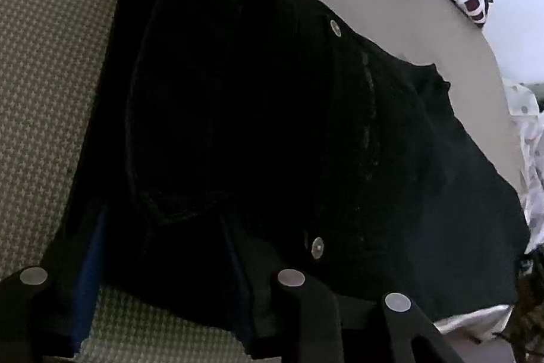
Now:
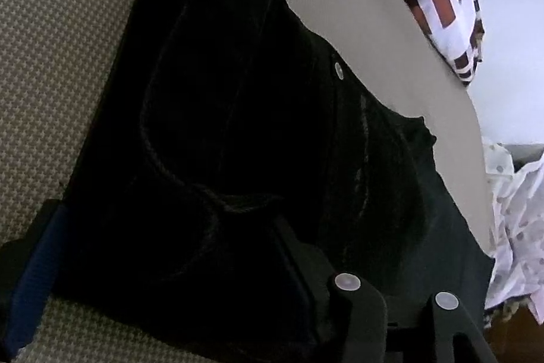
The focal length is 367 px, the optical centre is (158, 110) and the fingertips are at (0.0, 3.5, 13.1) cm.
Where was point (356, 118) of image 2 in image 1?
[358, 75]
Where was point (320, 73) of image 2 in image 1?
[307, 39]
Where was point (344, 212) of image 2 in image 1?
[350, 170]
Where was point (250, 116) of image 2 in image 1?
[240, 83]
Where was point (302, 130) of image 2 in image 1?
[295, 89]
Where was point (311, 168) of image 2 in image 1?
[310, 127]
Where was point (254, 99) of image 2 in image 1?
[242, 65]
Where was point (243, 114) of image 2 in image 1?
[232, 81]
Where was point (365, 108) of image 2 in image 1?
[367, 63]
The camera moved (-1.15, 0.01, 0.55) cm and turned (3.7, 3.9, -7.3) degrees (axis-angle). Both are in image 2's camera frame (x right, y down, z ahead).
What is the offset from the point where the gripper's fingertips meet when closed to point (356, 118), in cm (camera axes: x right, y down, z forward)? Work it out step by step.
In image 1: (358, 75)
Lens distortion: noticeable, but triangulation still works here
With the camera's turn undone = (358, 75) rotated by (-3.7, -3.9, 7.3) degrees = (328, 123)
Parallax in x = 328 - 356 = -28 px
Pixels from centre = 328 - 158 = 170 px
Depth = (focal length · move right - pixels from centre · move ahead) / parallax = (367 · (-1.15) - 170 · 0.55) / (-28) = (-422.05 - 93.5) / (-28) = -515.55 / (-28) = 18.4 cm
Right of the camera ≈ 11.1 cm
Down from the camera ≈ 0.4 cm
From the fingertips = (right, down, depth) - fingertips = (11.1, 0.4, 18.4) - (0.0, 3.5, 13.1) = (11.1, -3.1, 5.3) cm
Between the fingers? no
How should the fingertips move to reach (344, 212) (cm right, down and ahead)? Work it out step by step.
In image 1: (350, 170)
Lens distortion: noticeable, but triangulation still works here
With the camera's turn undone = (350, 170) rotated by (-3.7, -3.9, 7.3) degrees = (311, 214)
Parallax in x = 311 - 344 = -33 px
Pixels from centre = 311 - 158 = 153 px
Depth = (focal length · move right - pixels from centre · move ahead) / parallax = (367 · (-1.15) - 153 · 0.55) / (-33) = (-422.05 - 84.15) / (-33) = -506.2 / (-33) = 15.3 cm
Right of the camera ≈ 8.8 cm
Down from the camera ≈ 4.8 cm
From the fingertips = (right, down, depth) - fingertips = (8.8, 4.8, 15.3) - (0.0, 3.5, 13.1) = (8.8, 1.3, 2.2) cm
Between the fingers? no
